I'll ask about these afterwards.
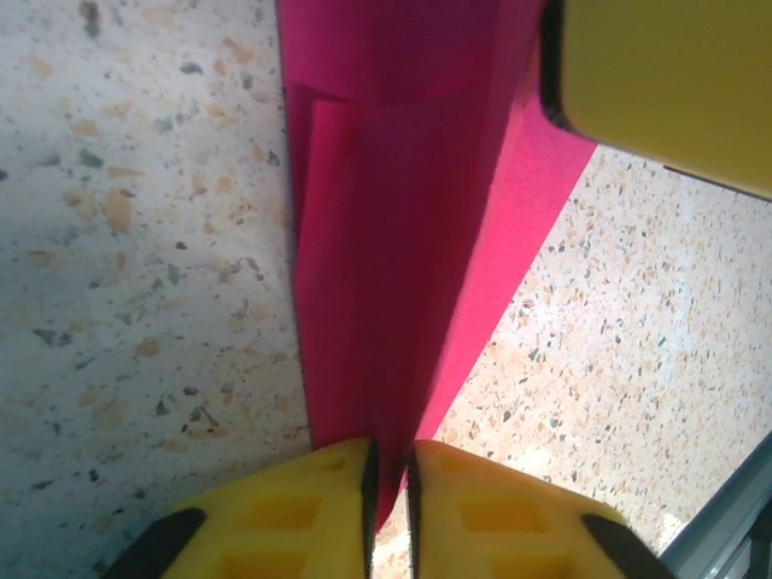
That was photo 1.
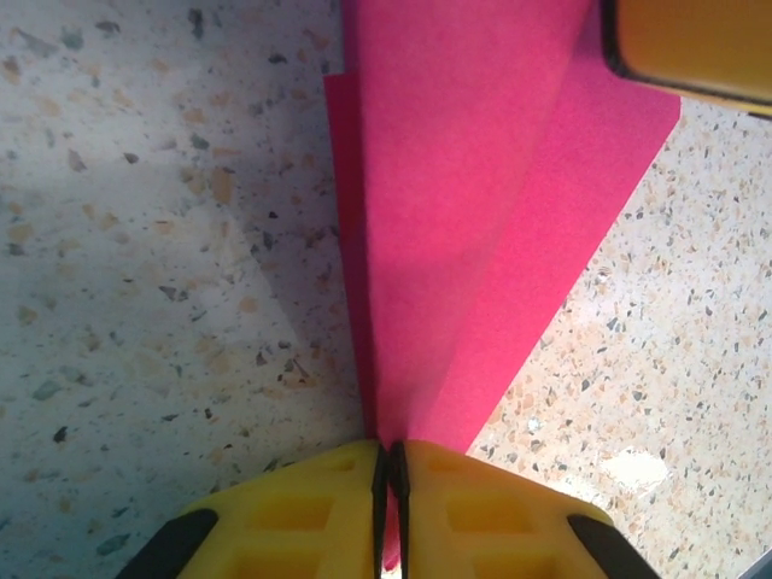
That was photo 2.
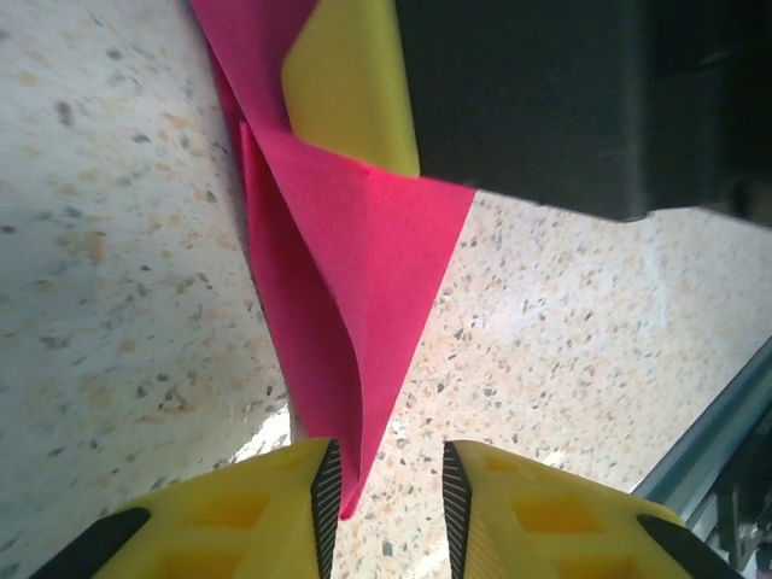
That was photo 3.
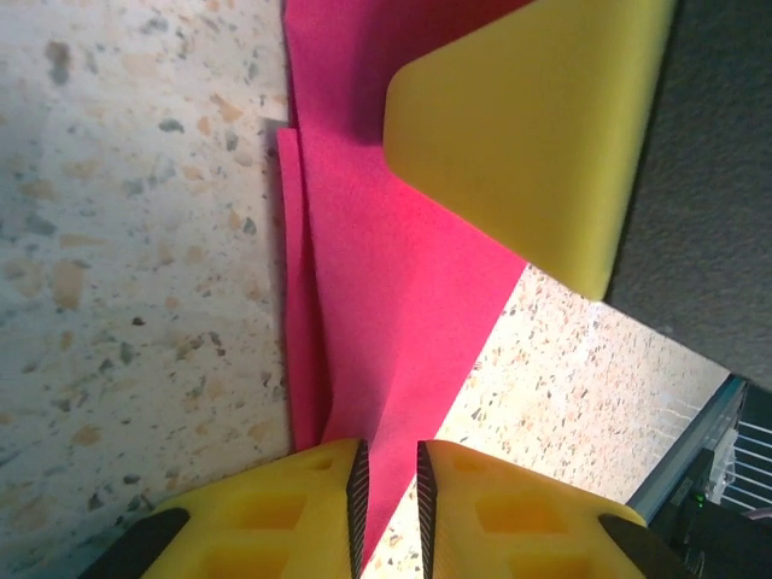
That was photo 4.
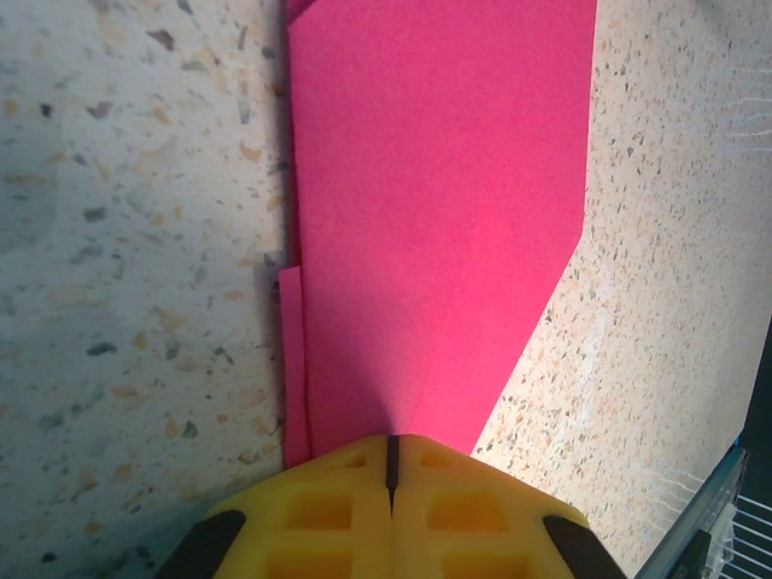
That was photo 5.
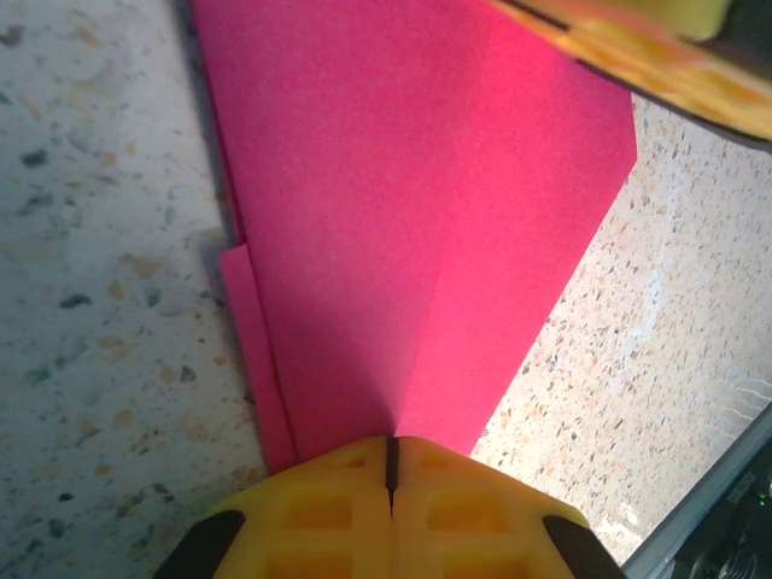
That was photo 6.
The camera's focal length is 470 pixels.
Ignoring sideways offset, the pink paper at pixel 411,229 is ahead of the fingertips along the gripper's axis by 1.1 cm.
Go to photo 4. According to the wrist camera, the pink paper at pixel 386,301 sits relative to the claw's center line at 2.8 cm up.
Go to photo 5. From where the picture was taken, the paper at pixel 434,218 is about 8.8 cm away.
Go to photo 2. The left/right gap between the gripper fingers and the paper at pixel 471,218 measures 1.6 cm right.
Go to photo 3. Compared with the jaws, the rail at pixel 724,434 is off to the right.
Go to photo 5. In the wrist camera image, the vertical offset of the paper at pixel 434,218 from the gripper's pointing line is 4.5 cm up.
